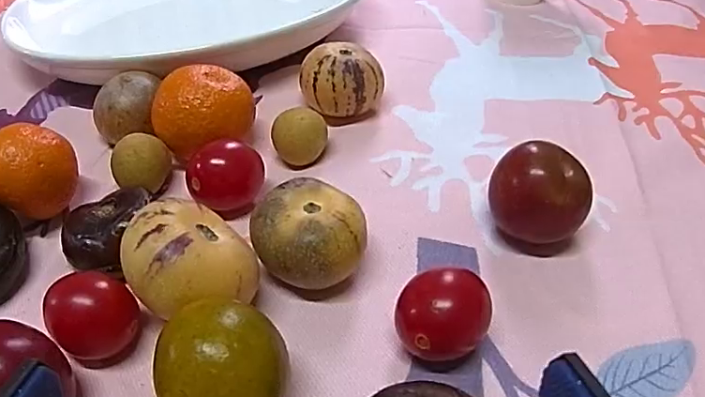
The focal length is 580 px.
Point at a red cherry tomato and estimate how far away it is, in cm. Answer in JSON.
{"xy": [442, 314], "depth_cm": 16.5}
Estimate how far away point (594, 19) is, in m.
0.371
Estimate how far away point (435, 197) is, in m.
0.238
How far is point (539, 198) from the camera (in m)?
0.197
